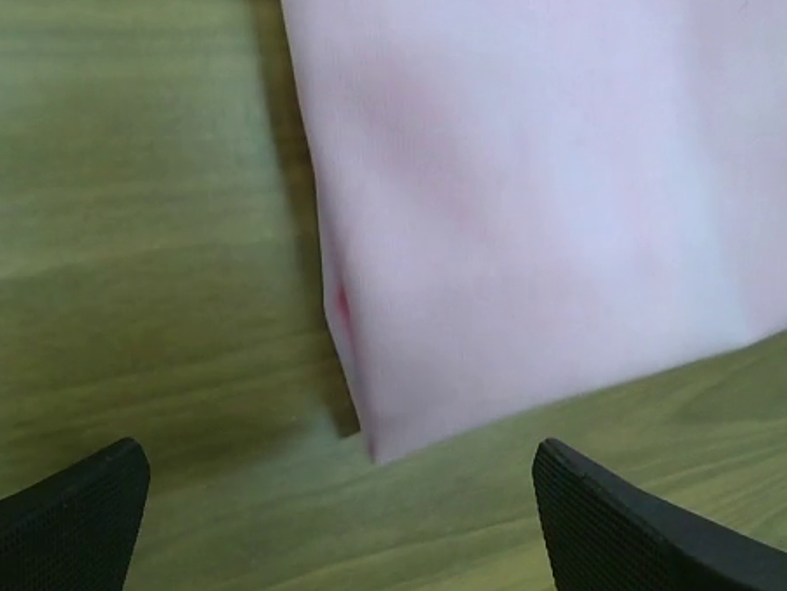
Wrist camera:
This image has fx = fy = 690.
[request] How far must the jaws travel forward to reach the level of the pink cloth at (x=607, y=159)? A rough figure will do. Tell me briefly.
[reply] 80 millimetres from the fingertips.
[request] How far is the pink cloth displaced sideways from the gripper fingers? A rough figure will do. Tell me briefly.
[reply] Roughly 72 millimetres right for the pink cloth.
